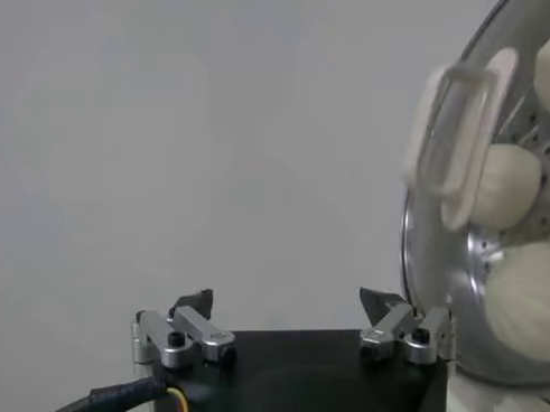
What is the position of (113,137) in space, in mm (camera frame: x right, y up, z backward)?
(-265, 113, -598)

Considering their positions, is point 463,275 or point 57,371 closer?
point 463,275

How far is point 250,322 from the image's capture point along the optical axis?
25.41 inches

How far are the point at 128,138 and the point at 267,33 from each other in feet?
0.919

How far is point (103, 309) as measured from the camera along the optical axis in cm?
63.9

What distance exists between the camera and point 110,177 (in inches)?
23.90

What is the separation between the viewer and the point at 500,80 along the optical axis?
0.766ft

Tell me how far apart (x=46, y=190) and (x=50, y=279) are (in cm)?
15.5

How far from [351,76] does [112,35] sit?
38.5cm

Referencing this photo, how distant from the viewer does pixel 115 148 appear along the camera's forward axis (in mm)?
600

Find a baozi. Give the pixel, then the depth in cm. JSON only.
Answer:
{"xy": [539, 302], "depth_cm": 23.4}

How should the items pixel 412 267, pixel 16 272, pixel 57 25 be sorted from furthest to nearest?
pixel 16 272, pixel 57 25, pixel 412 267

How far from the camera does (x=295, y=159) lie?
606 millimetres

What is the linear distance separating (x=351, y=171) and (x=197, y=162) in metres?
0.253

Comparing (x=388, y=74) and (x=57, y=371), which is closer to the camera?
(x=388, y=74)

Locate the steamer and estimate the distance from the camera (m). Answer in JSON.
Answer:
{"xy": [468, 293], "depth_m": 0.340}

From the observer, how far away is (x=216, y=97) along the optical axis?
1.941 ft

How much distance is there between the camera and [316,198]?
615 millimetres

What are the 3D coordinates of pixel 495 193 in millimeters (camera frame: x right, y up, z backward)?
(186, 11, -312)
